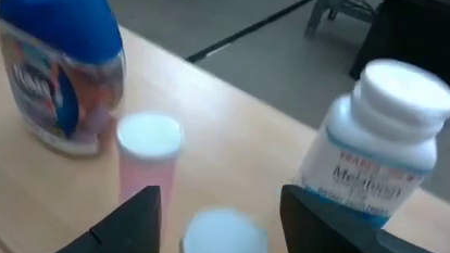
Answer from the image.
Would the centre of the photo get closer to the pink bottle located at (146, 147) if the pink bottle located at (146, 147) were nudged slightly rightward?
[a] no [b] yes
b
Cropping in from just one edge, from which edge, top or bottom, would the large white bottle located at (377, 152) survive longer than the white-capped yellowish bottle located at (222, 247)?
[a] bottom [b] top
a
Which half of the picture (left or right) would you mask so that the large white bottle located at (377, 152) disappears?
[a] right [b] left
a
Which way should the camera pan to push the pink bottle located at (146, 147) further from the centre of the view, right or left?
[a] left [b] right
b
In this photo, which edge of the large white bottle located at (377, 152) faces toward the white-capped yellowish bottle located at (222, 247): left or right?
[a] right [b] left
b
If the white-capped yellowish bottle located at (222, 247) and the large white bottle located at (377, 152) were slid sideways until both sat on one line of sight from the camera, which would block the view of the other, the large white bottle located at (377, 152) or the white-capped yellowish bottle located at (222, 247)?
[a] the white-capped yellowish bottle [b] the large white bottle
a
